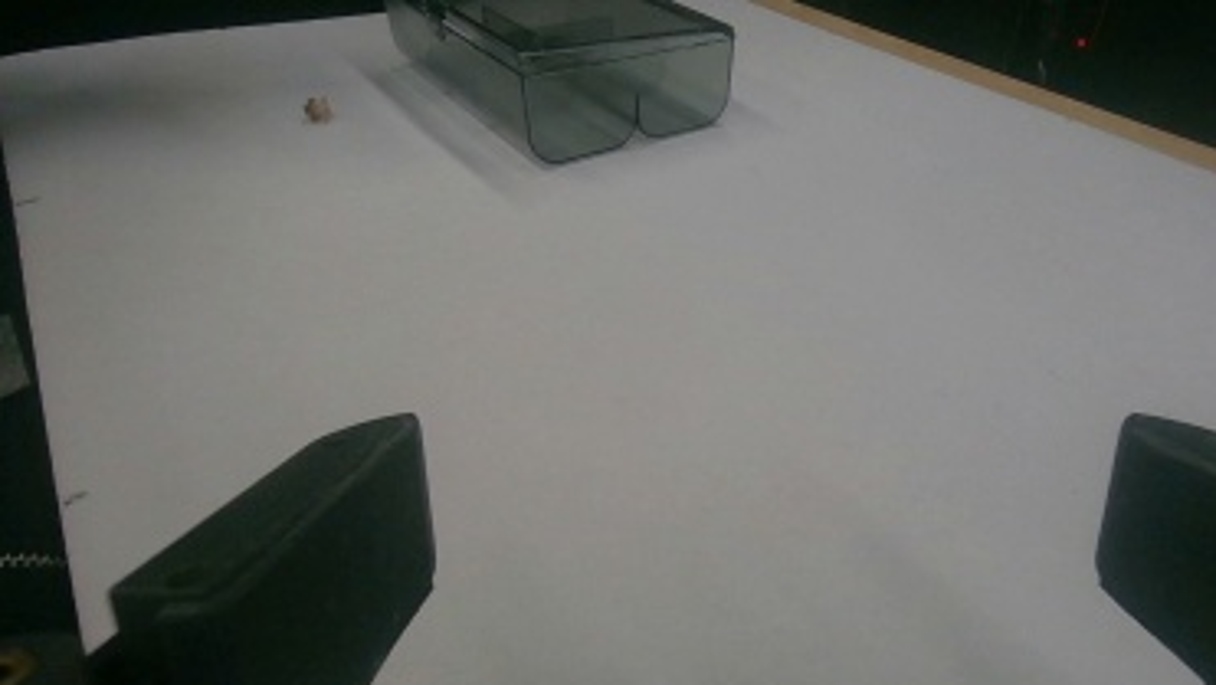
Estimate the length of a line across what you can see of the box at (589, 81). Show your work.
Actual size ≈ 16.1 cm
Opposite edges: (444, 81), (729, 81)
Size in the image = 729 − 444 = 285 px
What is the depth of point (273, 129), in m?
0.363
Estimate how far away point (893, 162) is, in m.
0.372
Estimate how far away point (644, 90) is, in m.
0.341
